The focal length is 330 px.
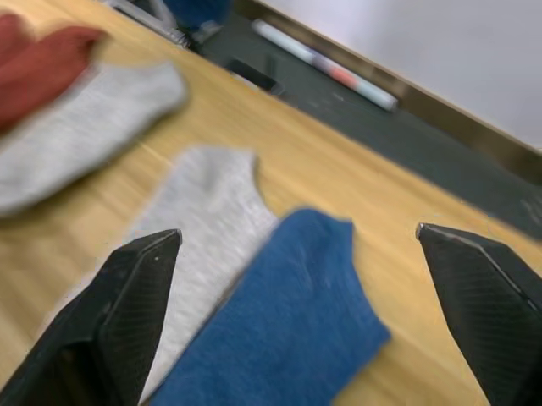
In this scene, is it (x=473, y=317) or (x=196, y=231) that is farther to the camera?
(x=196, y=231)

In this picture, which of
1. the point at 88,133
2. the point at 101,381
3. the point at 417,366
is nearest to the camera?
the point at 101,381

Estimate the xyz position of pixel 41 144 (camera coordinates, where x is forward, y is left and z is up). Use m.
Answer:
(0.249, 0.174, 0.042)

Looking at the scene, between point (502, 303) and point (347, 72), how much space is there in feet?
3.805

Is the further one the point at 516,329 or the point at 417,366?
the point at 417,366

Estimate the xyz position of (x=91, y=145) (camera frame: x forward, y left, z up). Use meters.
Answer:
(0.246, 0.134, 0.040)

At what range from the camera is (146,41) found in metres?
0.315

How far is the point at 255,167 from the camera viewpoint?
0.788 feet

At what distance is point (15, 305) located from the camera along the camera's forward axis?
199mm

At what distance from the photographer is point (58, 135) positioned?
0.252m

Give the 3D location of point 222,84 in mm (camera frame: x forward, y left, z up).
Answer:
(282, 42, 98)

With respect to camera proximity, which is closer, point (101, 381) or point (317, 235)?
point (101, 381)

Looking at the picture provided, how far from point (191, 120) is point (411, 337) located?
0.699ft

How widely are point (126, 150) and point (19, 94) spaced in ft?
0.386

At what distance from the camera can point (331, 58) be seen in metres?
1.171

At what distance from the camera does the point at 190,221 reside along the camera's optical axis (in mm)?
217

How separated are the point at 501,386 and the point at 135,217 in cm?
21.0

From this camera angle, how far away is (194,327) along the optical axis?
0.186 meters

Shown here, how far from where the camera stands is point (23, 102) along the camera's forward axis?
277 millimetres

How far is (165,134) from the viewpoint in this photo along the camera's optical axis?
0.849ft

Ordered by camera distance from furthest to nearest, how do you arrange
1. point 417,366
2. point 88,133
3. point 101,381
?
point 88,133 → point 417,366 → point 101,381

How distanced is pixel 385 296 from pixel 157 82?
241 mm

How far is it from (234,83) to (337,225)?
155 mm
